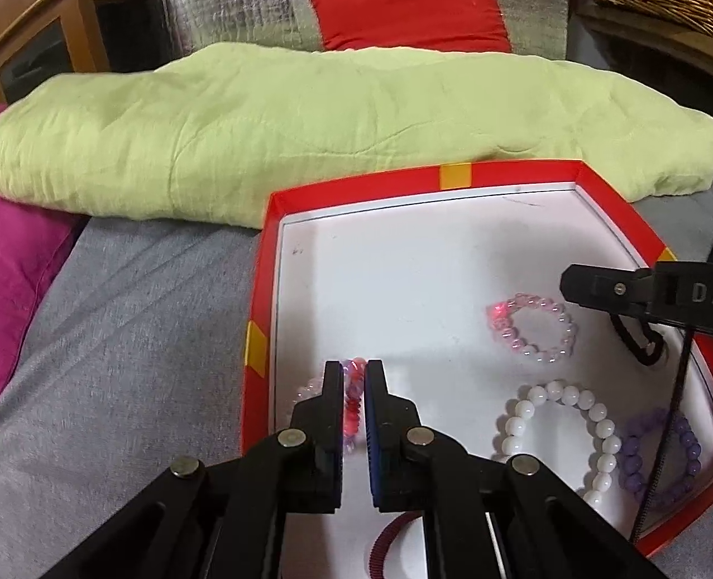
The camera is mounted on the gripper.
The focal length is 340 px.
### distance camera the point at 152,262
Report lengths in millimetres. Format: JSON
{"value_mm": 252}

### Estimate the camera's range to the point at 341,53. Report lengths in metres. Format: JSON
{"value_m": 0.452}

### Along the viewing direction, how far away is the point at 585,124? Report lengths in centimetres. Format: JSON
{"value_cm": 25.6}

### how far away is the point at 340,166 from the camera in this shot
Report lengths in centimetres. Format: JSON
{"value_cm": 23.3}

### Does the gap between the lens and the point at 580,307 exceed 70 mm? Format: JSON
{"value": true}

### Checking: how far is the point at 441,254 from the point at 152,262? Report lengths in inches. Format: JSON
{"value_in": 9.0}

